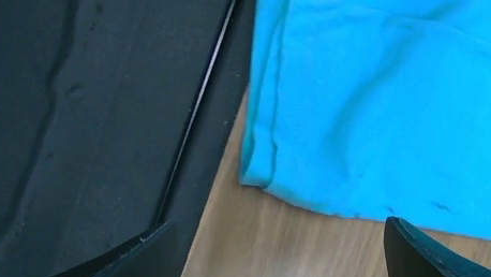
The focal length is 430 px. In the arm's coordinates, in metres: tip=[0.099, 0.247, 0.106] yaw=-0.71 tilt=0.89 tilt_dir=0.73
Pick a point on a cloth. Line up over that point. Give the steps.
Cloth: pixel (445, 59)
Spot straight below the gripper: (262, 211)
Gap right in the image ≈ 0.103 m
Gap up in the image ≈ 0.084 m
Image right, in the arm's axes = (cos(yaw), sin(yaw)) = (cos(-0.71), sin(-0.71)) = (0.758, -0.652)
Image up, in the arm's axes = (-sin(yaw), cos(yaw)) = (0.652, 0.758)
Move = gap right * image right + gap up * image up = 0.103 * (0.758, -0.652) + 0.084 * (0.652, 0.758) = (0.133, -0.003) m
Target = tip + move = (0.099, 0.247) + (0.133, -0.003) = (0.232, 0.244) m
Length of the move = sqrt(0.133^2 + (-0.003)^2) = 0.133 m
Lined up before the move (within 0.02 m)? 0.133 >= 0.02, so no
